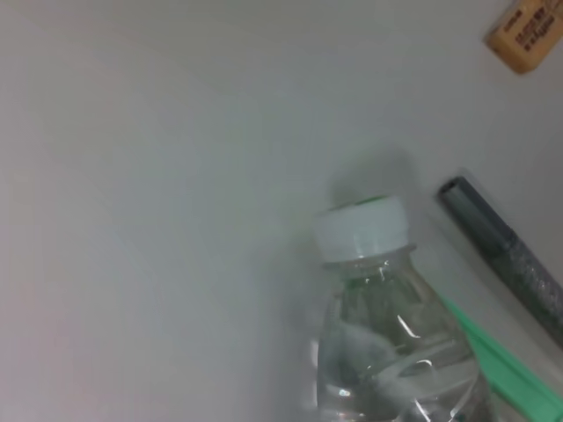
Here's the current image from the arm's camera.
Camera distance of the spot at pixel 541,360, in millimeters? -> 223 millimeters
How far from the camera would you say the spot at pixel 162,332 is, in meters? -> 0.204 meters
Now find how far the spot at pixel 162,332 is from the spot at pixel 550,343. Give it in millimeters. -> 158 millimeters
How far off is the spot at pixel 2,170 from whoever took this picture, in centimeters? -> 19.6 centimeters
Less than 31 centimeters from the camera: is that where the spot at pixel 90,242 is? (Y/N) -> Y
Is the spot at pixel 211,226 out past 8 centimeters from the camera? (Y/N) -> Y
